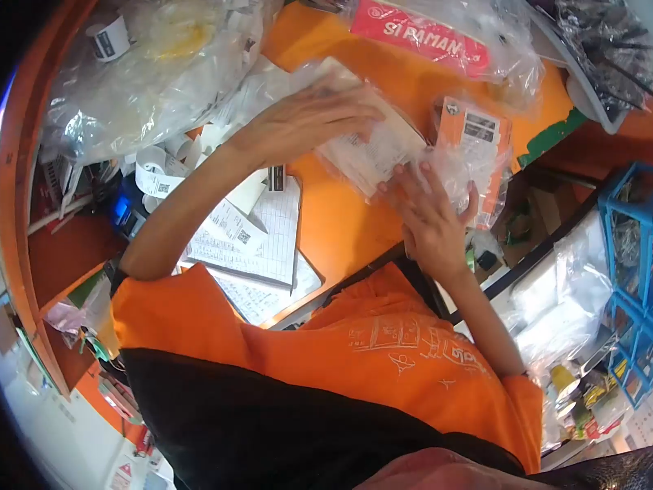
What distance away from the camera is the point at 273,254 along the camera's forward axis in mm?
444

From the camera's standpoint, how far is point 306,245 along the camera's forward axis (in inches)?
17.46

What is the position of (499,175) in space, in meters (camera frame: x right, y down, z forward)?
(0.238, -0.100, 0.281)

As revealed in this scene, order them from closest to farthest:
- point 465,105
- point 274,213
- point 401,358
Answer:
point 401,358
point 465,105
point 274,213

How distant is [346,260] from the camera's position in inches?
16.99

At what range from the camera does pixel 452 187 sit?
265mm

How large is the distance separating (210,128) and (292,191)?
0.202 meters

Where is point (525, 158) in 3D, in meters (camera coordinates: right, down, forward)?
(0.337, -0.153, 0.312)

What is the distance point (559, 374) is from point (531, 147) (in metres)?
0.722

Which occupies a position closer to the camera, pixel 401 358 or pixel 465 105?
pixel 401 358

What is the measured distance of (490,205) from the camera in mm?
297

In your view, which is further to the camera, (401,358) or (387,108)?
(387,108)

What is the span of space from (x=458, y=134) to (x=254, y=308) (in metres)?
0.481

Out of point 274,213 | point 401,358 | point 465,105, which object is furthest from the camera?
point 274,213

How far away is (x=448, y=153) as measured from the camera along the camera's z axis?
0.276m

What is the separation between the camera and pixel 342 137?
0.305 m

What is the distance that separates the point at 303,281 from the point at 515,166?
43.4 cm

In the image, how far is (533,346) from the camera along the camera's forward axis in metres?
0.420

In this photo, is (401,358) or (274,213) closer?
(401,358)

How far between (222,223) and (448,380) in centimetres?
42.6

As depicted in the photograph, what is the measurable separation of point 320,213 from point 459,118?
263 mm

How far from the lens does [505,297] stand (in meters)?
0.416

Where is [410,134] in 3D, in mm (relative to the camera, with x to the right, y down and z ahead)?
(104, -142, 286)
